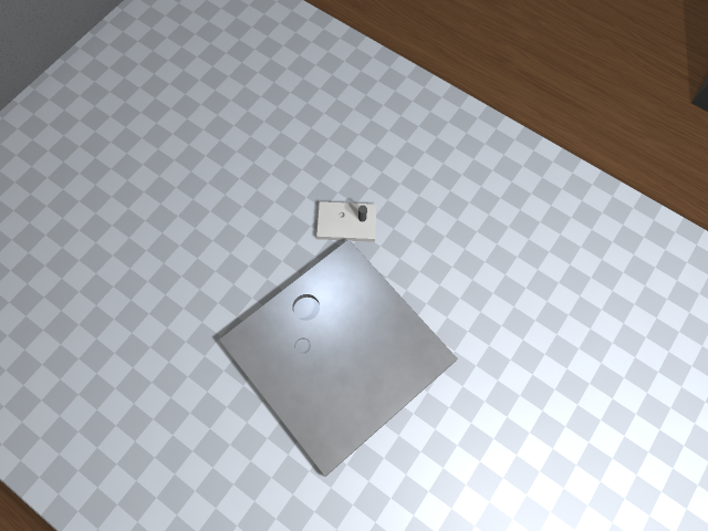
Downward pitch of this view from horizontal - 70 deg
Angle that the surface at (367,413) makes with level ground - 0 deg
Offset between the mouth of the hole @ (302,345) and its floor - 0.4 cm
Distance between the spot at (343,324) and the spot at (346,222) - 14.4 cm
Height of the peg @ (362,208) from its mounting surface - 2.8 cm
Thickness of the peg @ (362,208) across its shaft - 1.2 cm
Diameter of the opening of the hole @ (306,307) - 3.5 cm
